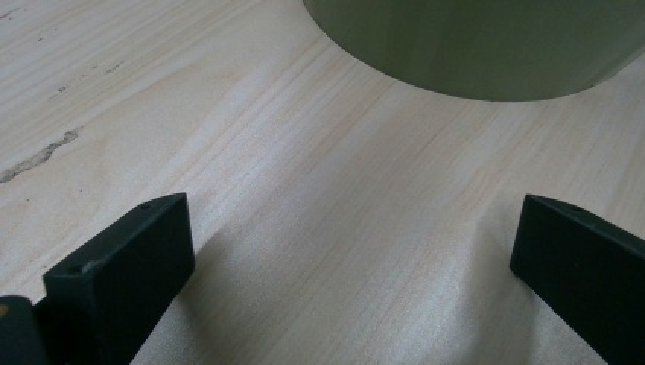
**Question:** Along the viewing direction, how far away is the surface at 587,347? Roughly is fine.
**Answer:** It's roughly 9 centimetres from the lens.

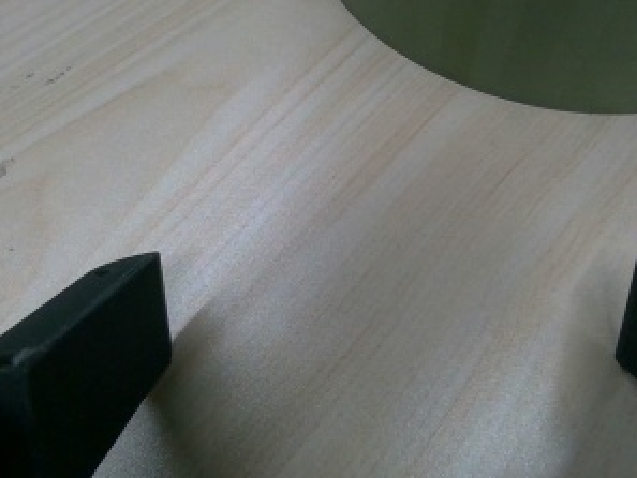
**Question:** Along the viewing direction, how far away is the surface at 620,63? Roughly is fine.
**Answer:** It's roughly 11 centimetres from the lens.

